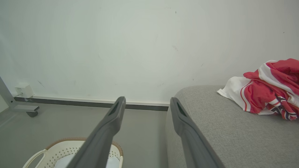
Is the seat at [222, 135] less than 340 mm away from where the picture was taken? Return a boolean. true
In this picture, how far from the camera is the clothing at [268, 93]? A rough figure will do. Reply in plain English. The clothing at [268, 93] is at a depth of 241 mm.
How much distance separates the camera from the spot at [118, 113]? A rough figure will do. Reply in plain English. The image puts the spot at [118, 113] at a depth of 89 mm.
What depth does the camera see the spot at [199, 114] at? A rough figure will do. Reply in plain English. The distance from the camera to the spot at [199, 114] is 313 mm.
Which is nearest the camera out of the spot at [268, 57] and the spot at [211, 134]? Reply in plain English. Of the spot at [211, 134] and the spot at [268, 57], the one nearer the lens is the spot at [211, 134].
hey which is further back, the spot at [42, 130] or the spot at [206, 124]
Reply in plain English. Of the spot at [42, 130] and the spot at [206, 124], the camera is farther from the spot at [42, 130].
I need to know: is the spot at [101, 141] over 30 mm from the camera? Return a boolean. true
